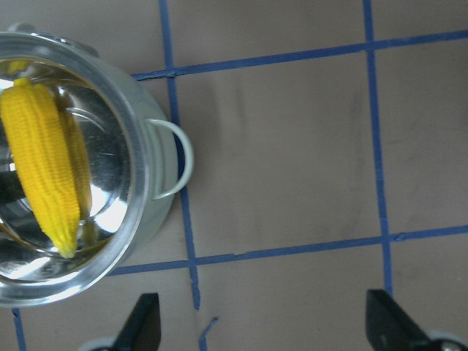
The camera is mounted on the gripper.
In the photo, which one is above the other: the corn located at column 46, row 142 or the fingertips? The corn located at column 46, row 142 appears above the fingertips in the photo.
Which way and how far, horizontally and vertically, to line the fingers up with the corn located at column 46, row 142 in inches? Before approaching the corn located at column 46, row 142, the arm must first move 7.9 inches to the left and 2.9 inches up.
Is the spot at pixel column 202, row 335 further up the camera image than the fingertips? No.
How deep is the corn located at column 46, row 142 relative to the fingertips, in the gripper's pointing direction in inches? Measured along the approach axis, the fingertips are short of the corn located at column 46, row 142 by 7.1 inches.
